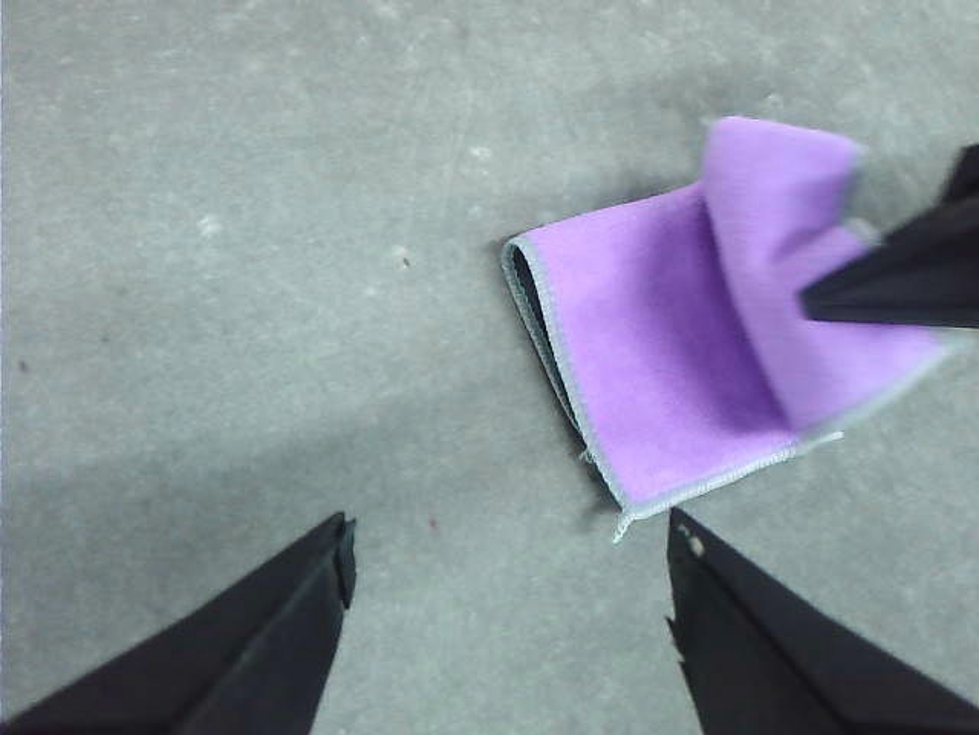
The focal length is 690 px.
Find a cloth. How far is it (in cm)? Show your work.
Pixel: (673, 352)
Edge pixels: (667, 193), (788, 456)
Size in pixels = sqrt((788 - 667)**2 + (456 - 193)**2) = 289 px
Physical size ~ 13.2 cm
Depth = focal length * physical size / size in pixels = 690 * 13.2 / 289 = 31.5 cm
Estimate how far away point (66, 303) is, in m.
0.268
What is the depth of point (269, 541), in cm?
25.6
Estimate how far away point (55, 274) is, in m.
0.270
